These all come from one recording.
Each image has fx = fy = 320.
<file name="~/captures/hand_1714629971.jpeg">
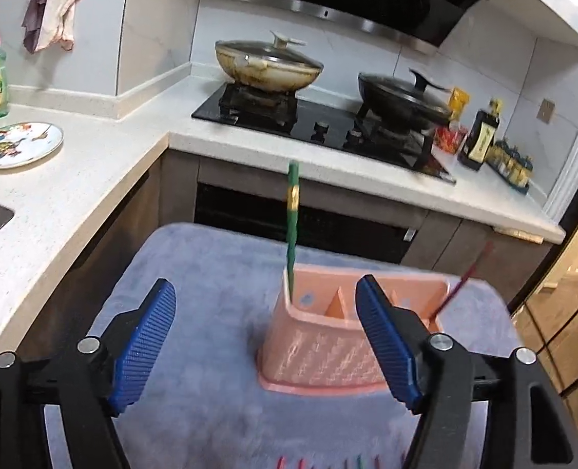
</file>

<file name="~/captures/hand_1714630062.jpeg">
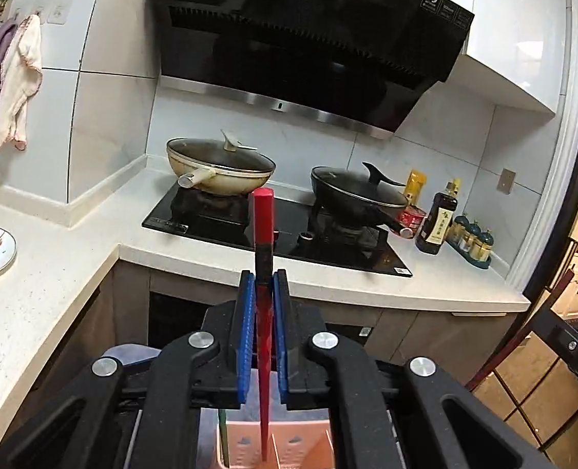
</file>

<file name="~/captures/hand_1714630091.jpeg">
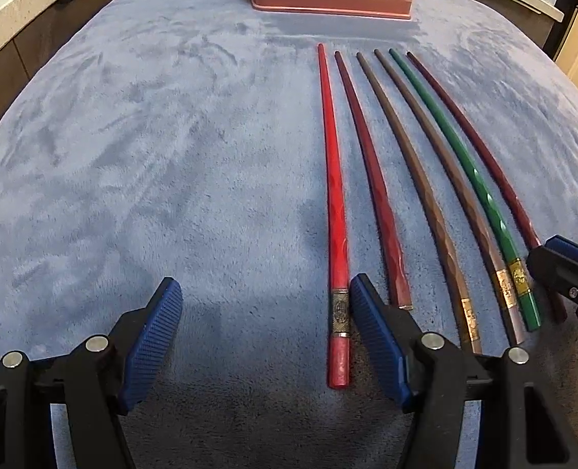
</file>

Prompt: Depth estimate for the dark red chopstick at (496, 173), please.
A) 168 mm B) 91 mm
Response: A) 168 mm

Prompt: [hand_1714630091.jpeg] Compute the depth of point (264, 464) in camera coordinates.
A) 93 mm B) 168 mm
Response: A) 93 mm

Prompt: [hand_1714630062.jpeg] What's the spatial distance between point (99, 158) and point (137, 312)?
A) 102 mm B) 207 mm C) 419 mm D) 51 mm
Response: C) 419 mm

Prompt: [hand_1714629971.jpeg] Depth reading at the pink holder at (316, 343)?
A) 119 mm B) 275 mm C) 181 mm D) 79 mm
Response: B) 275 mm

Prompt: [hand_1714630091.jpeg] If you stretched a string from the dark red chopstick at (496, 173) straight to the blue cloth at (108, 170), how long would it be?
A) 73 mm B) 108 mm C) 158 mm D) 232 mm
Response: D) 232 mm

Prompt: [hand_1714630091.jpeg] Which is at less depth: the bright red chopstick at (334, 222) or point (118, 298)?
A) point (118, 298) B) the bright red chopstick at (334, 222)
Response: A) point (118, 298)

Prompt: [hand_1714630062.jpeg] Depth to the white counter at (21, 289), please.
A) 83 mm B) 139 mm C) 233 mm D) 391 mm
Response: D) 391 mm

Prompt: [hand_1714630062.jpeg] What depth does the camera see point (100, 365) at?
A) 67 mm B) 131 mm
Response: A) 67 mm

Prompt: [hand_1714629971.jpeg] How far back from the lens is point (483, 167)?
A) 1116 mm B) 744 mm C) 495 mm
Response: A) 1116 mm

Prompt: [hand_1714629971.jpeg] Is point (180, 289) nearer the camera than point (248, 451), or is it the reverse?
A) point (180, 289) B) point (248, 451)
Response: B) point (248, 451)

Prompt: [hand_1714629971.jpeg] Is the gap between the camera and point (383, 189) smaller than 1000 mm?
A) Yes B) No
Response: A) Yes

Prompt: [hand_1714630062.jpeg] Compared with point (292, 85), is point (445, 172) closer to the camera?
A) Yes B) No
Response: B) No

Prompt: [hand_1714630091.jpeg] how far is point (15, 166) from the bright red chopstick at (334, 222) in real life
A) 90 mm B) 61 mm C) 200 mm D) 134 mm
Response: C) 200 mm

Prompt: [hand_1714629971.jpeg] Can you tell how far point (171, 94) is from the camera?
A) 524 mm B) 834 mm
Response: B) 834 mm

